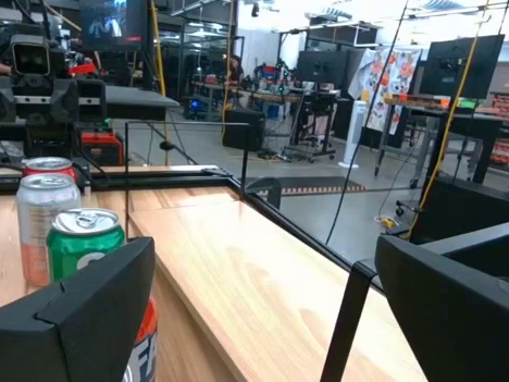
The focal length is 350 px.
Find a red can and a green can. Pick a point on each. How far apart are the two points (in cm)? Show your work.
Red can: pixel (39, 164), depth ~ 44.4 cm
Green can: pixel (85, 235), depth ~ 29.0 cm
Gap across the image ~ 14.4 cm
Depth gap = 44.4 - 29.0 = 15.4 cm
Straight-line distance = sqrt(gap across the image**2 + depth gap**2) = sqrt(14.4**2 + 15.4**2) = 21.1 cm
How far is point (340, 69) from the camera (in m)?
4.700
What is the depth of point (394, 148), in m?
4.387
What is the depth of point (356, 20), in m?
4.801
